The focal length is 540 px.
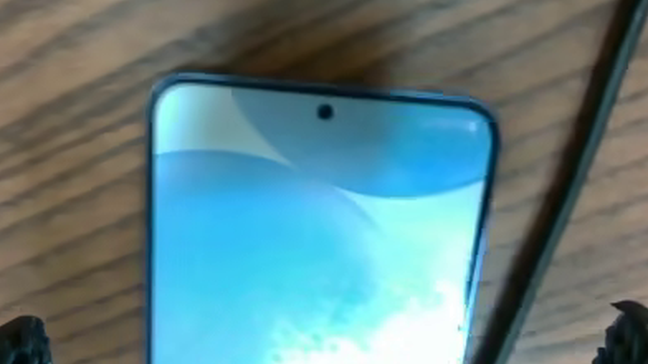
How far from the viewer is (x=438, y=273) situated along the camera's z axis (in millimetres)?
128

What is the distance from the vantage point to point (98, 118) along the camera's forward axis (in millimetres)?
120

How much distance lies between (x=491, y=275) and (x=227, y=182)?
0.068 metres

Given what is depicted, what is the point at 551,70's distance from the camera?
0.388 ft

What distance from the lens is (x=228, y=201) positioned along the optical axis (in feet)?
0.399

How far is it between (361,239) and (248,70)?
46mm

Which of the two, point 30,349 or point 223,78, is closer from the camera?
point 30,349

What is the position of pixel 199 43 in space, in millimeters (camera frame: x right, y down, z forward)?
(-27, -30, 115)

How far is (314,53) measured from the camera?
0.116 meters

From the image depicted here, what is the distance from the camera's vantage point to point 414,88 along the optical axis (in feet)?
0.390

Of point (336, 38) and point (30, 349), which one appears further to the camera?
point (336, 38)

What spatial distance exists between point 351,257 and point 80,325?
7.1 cm

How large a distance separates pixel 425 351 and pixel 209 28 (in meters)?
0.092

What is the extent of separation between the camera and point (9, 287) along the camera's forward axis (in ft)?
0.435

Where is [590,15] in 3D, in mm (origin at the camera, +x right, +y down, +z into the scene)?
(58, -36, 115)

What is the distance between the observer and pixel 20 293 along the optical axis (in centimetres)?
13.3

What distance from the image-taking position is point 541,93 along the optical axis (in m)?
0.120

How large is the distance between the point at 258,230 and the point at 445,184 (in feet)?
0.143

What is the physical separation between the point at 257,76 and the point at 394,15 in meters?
0.033

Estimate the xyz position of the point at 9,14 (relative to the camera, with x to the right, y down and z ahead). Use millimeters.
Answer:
(-69, -36, 113)
